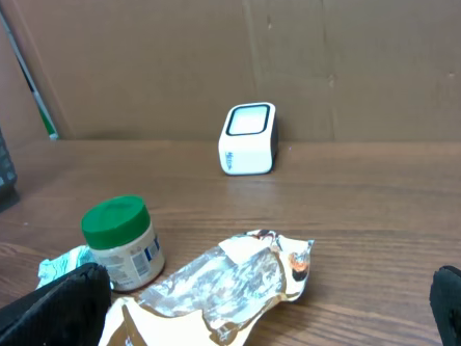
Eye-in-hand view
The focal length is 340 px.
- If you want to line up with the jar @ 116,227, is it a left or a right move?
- Left
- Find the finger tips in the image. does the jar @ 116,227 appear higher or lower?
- Higher
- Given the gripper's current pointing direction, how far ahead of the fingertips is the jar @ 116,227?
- Around 0.197 m
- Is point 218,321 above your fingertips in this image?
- No
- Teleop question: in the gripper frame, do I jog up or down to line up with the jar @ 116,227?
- Down
